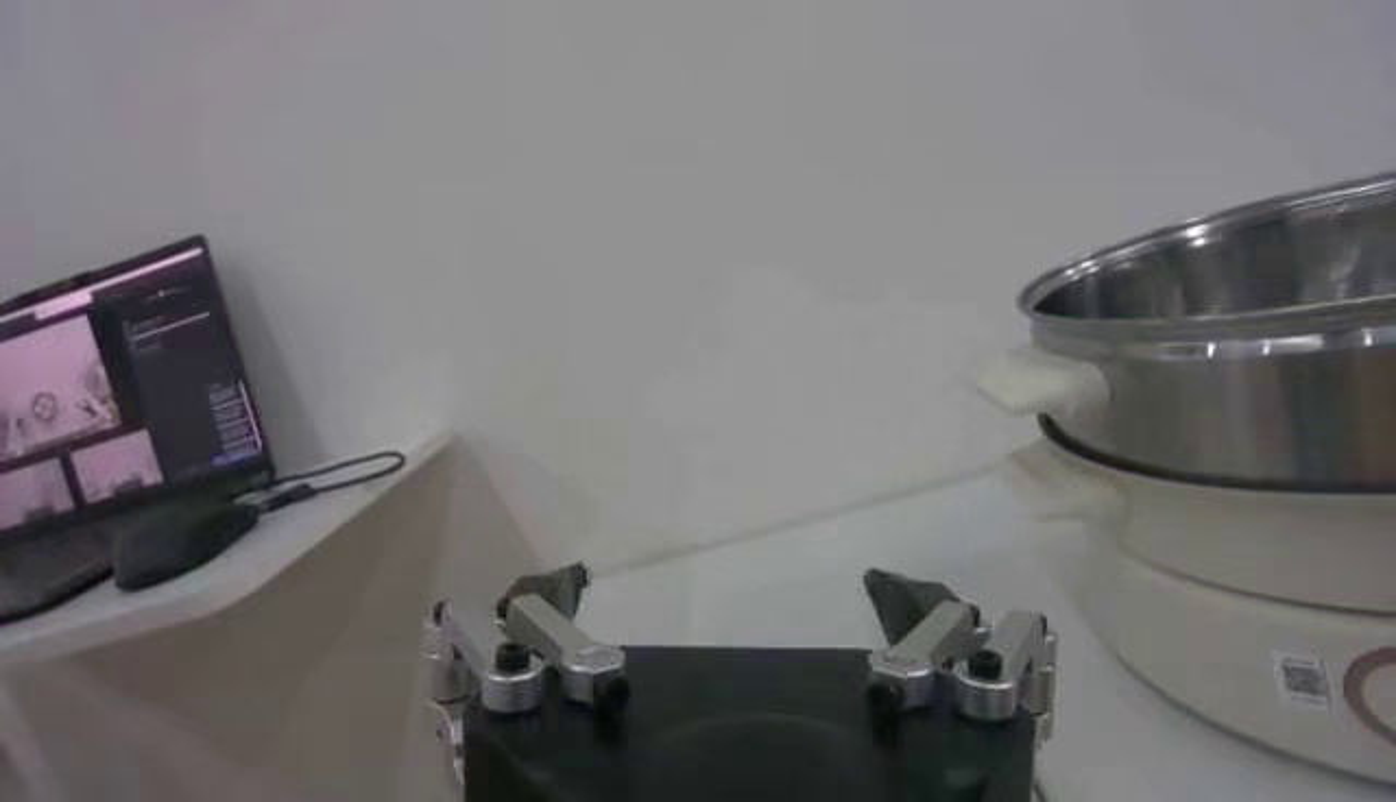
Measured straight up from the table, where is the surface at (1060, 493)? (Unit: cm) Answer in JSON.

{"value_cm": 13}

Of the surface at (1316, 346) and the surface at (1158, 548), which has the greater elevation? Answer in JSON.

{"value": "surface at (1316, 346)"}

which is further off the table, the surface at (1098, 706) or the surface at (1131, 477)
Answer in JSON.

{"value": "surface at (1131, 477)"}

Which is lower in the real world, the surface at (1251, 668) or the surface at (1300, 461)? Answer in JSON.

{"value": "surface at (1251, 668)"}

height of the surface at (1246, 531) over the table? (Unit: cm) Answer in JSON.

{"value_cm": 13}

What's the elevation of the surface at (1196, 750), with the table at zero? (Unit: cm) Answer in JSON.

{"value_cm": 0}

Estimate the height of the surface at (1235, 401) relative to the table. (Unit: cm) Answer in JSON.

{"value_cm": 19}

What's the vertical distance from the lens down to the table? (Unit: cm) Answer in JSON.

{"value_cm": 31}

